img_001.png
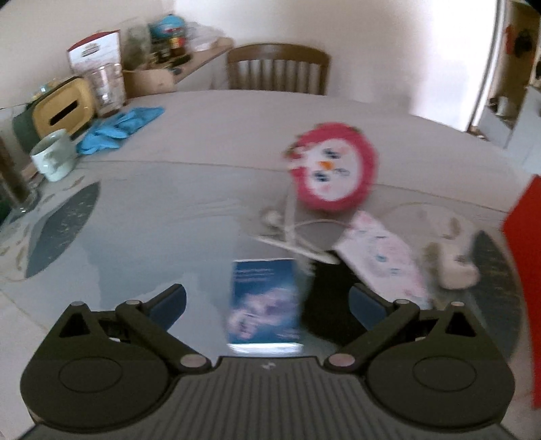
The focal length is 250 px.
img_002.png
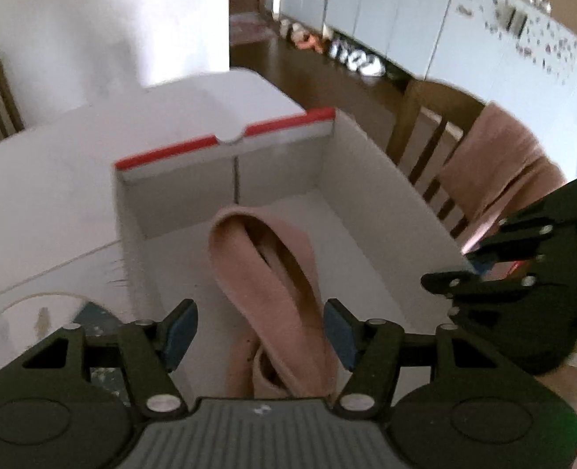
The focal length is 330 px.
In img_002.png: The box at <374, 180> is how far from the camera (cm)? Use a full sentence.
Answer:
The box at <374, 180> has a depth from the camera of 27.9 cm.
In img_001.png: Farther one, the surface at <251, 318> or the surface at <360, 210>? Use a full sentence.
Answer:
Checking the surface at <251, 318> against the surface at <360, 210>, the farther from the camera turns out to be the surface at <360, 210>.
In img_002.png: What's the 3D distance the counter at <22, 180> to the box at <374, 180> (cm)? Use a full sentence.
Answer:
The counter at <22, 180> and the box at <374, 180> sit about 44.0 cm from each other.
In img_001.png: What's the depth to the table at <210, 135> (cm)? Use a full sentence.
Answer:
Looking through the camera, the table at <210, 135> is about 40.6 cm away.
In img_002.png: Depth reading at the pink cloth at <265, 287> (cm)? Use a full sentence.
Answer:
Measured from the camera, the pink cloth at <265, 287> is 23.1 cm away.
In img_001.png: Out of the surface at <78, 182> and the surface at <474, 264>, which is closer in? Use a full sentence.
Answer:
The surface at <78, 182> and the surface at <474, 264> differ in depth, and the closer of them is the surface at <474, 264>.
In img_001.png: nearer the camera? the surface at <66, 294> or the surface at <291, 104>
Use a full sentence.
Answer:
In the depth comparison of the surface at <66, 294> and the surface at <291, 104>, the closer one is the surface at <66, 294>.
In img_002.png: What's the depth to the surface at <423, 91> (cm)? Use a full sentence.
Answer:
The z-distance from the camera to the surface at <423, 91> is 56.8 cm.
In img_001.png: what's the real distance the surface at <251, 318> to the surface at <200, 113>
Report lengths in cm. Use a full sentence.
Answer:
The vector from the surface at <251, 318> to the surface at <200, 113> has a length of 43.3 cm.
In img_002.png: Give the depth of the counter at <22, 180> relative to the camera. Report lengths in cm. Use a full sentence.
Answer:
The z-distance from the camera to the counter at <22, 180> is 33.6 cm.
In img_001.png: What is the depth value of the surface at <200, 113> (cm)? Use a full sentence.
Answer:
The distance between the lens and the surface at <200, 113> is 46.7 cm.
